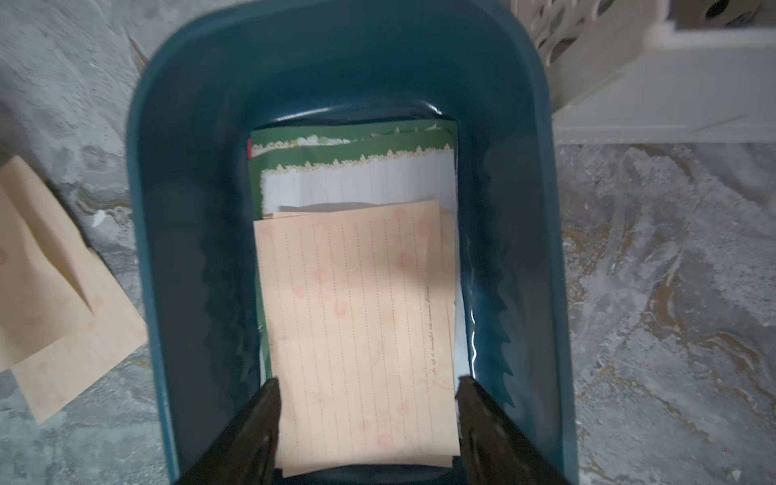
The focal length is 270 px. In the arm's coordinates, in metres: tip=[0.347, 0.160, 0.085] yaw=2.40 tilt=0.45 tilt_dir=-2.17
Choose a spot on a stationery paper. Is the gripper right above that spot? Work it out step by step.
Stationery paper: pixel (55, 374)
Going straight down, the gripper lands at: (382, 327)
Offset right in the image ≈ -0.233 m
Offset up in the image ≈ -0.042 m
Image right, in the arm's axes = (cos(yaw), sin(yaw)) = (cos(2.40), sin(2.40)) = (-0.737, 0.675)
Image up, in the arm's axes = (-sin(yaw), cos(yaw)) = (-0.675, -0.737)
Move = offset right · image right + offset up · image up = -0.233 · (-0.737, 0.675) + (-0.042) · (-0.675, -0.737) = (0.200, -0.126) m
Goal = tip + move = (0.347, 0.160) + (0.200, -0.126) = (0.547, 0.034) m
Length of the move = √(0.200² + (-0.126)²) = 0.236 m
Lined up (within 0.02 m)? 0.236 ≥ 0.02, so no
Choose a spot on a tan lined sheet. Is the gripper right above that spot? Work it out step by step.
Tan lined sheet: pixel (378, 406)
Going straight down, the gripper lands at: (382, 327)
Offset right in the image ≈ -0.002 m
Offset up in the image ≈ -0.045 m
Image right, in the arm's axes = (cos(yaw), sin(yaw)) = (cos(2.40), sin(2.40)) = (-0.737, 0.675)
Image up, in the arm's axes = (-sin(yaw), cos(yaw)) = (-0.675, -0.737)
Move = offset right · image right + offset up · image up = -0.002 · (-0.737, 0.675) + (-0.045) · (-0.675, -0.737) = (0.032, 0.032) m
Goal = tip + move = (0.347, 0.160) + (0.032, 0.032) = (0.379, 0.192) m
Length of the move = √(0.032² + 0.032²) = 0.045 m
Lined up (within 0.02 m)? 0.045 ≥ 0.02, so no
